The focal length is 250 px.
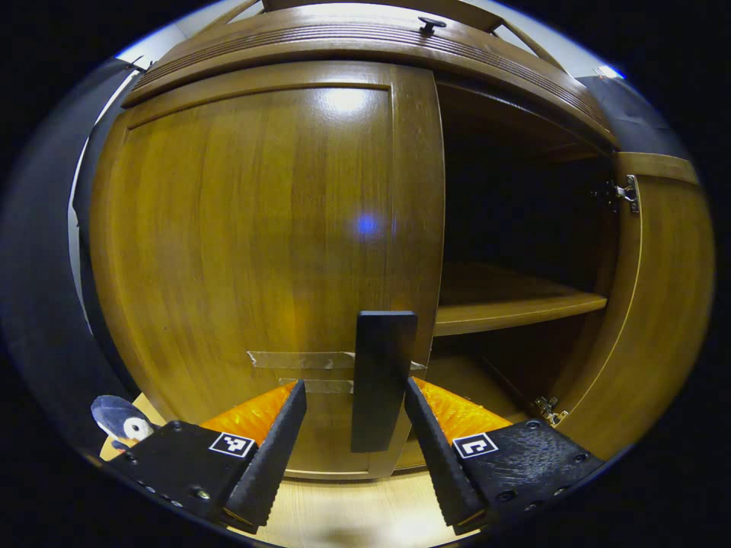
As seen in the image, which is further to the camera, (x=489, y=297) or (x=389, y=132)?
(x=489, y=297)

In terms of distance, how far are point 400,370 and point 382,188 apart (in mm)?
115

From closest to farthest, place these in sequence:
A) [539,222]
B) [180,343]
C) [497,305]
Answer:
1. [180,343]
2. [497,305]
3. [539,222]

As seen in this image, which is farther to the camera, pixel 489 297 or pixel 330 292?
pixel 489 297

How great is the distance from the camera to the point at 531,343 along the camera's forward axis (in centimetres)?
34.5

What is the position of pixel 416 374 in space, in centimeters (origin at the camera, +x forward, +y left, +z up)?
(15.3, -3.6, -7.9)

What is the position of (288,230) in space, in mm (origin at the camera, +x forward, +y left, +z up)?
(130, 43, 27)

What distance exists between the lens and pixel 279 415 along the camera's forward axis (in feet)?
0.298

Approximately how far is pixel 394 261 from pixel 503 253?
360 mm

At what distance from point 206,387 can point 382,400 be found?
0.146 m

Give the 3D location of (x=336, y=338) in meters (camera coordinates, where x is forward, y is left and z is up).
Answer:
(0.152, 0.019, -0.047)

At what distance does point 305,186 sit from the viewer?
124 mm

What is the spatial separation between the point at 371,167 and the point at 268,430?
158 millimetres

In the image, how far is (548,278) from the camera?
29.1 cm

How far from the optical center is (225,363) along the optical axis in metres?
0.147

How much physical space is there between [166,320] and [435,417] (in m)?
0.184

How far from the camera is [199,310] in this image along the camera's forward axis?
13.3 centimetres

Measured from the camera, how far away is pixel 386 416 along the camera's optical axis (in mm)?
131

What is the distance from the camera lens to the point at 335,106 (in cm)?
11.1

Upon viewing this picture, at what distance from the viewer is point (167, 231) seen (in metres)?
0.114

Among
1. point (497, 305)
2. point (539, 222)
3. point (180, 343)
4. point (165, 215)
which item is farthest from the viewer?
point (539, 222)

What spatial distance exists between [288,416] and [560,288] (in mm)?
322

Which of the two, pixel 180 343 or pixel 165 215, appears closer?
pixel 165 215
